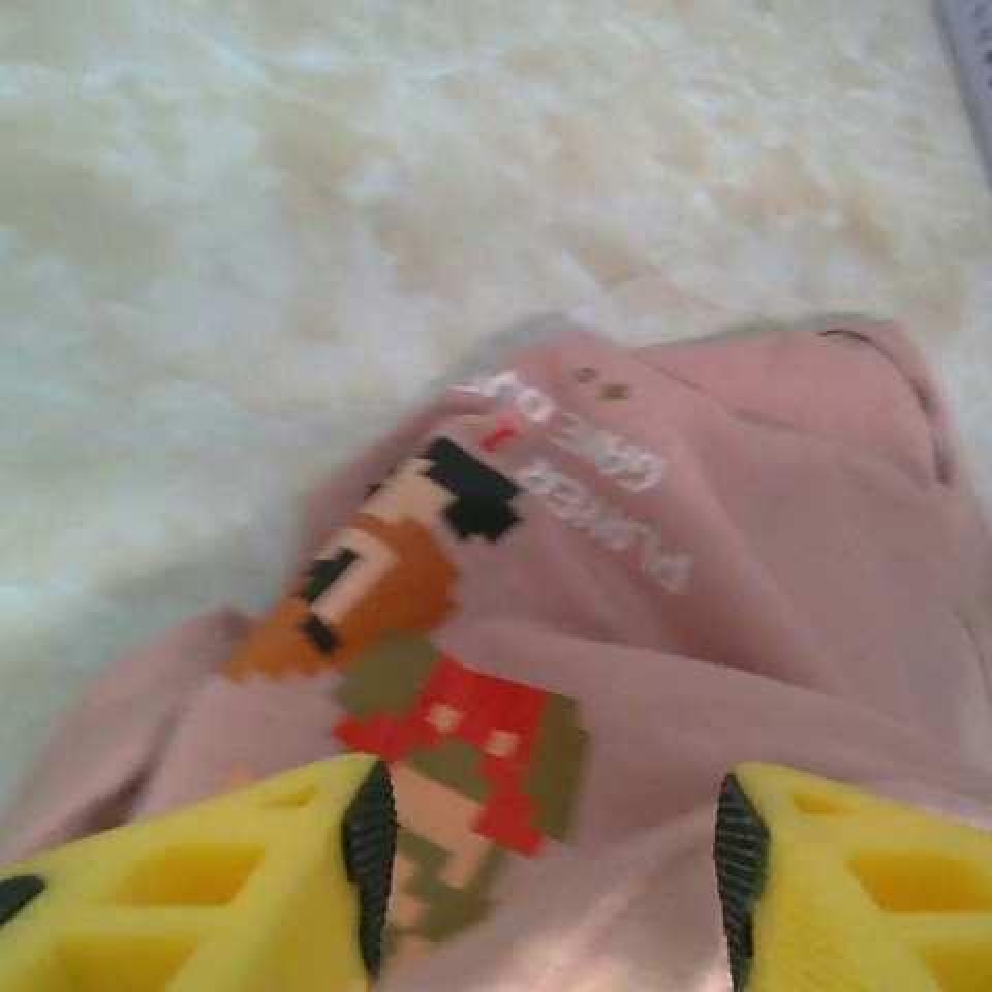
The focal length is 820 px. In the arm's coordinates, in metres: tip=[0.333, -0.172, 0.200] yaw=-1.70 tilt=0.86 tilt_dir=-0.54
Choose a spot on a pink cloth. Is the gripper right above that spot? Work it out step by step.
Pink cloth: at (614, 577)
Where the gripper would land: (303, 772)
Offset right in the image ≈ 0.086 m
Offset up in the image ≈ 0.063 m
Image right, in the arm's axes = (cos(yaw), sin(yaw)) = (cos(-1.70), sin(-1.70)) = (-0.129, -0.992)
Image up, in the arm's axes = (-sin(yaw), cos(yaw)) = (0.992, -0.129)
Move = offset right × image right + offset up × image up = 0.086 × (-0.129, -0.992) + 0.063 × (0.992, -0.129) = (0.051, -0.093) m
Goal = tip + move = (0.333, -0.172) + (0.051, -0.093) = (0.384, -0.265) m
Distance to move = √(0.051² + (-0.093)²) = 0.106 m
Lined up (within 0.02 m)? 0.106 ≥ 0.02, so no
